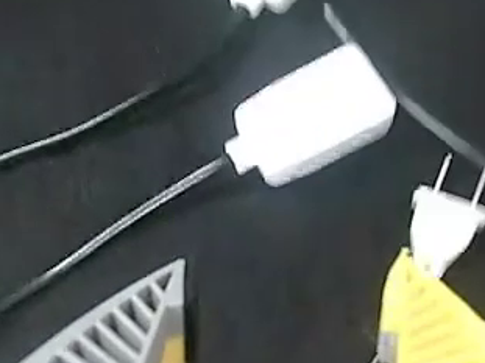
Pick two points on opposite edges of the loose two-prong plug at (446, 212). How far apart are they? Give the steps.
Actual span ≈ 2.3 cm
Endpoints: (416, 190), (476, 234)
Apparent span = sqrt((476 - 416)^2 + (234 - 190)^2) = 74 px
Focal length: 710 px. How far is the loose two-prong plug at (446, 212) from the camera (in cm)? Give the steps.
Depth = focal length * actual span / apparent span = 710 * 2.3 / 74 = 22.1 cm
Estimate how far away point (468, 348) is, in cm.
9.6
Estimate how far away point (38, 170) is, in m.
0.258
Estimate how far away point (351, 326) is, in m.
0.229
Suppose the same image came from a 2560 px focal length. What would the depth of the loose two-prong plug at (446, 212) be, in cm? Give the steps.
Depth = focal length * actual span / apparent span = 2560 * 2.3 / 74 = 79.6 cm
